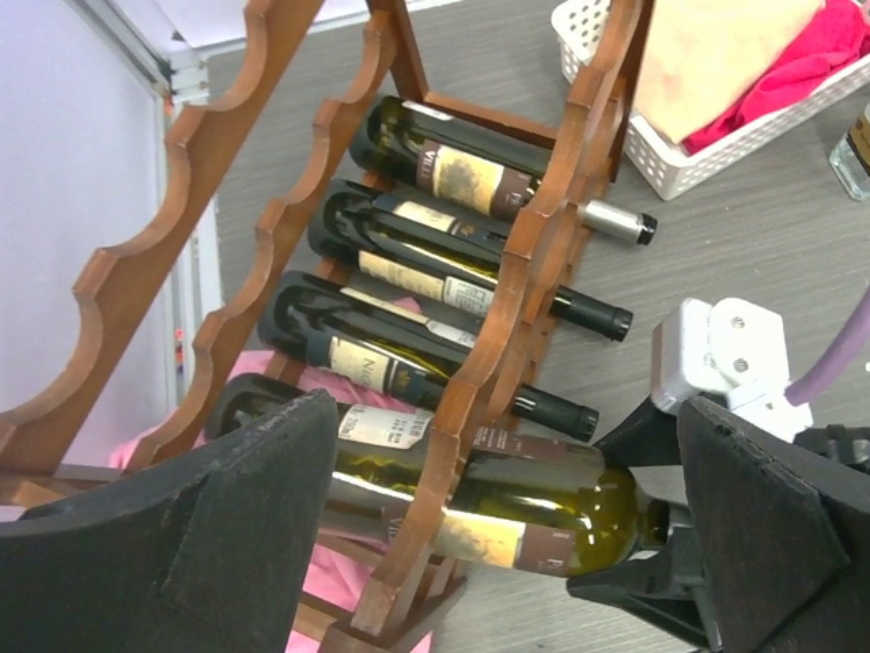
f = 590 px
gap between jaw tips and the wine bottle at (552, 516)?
174 millimeters

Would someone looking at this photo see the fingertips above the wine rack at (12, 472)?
yes

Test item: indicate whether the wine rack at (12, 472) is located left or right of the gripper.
left

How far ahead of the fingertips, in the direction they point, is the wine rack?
45 millimeters

